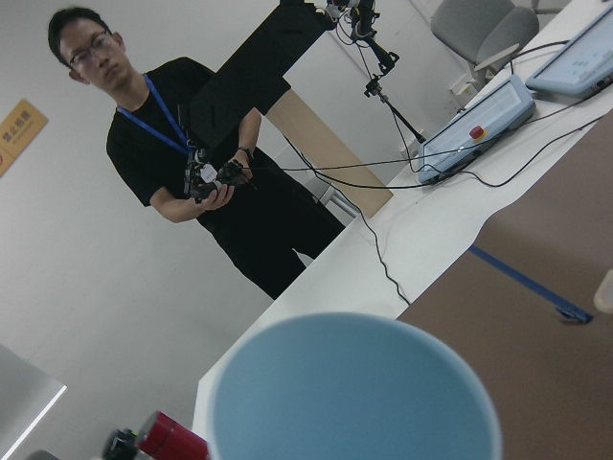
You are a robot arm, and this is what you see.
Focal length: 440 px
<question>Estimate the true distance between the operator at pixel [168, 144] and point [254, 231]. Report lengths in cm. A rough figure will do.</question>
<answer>Around 41 cm, point to point.</answer>
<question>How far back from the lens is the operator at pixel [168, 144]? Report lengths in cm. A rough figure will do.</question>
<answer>It's about 135 cm away.</answer>
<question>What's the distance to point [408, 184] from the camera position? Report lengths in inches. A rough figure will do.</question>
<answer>47 in from the camera.</answer>
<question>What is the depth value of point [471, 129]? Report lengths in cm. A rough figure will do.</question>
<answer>Roughly 106 cm from the viewpoint.</answer>
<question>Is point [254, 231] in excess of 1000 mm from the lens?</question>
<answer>Yes</answer>
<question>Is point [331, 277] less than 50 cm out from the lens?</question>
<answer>No</answer>
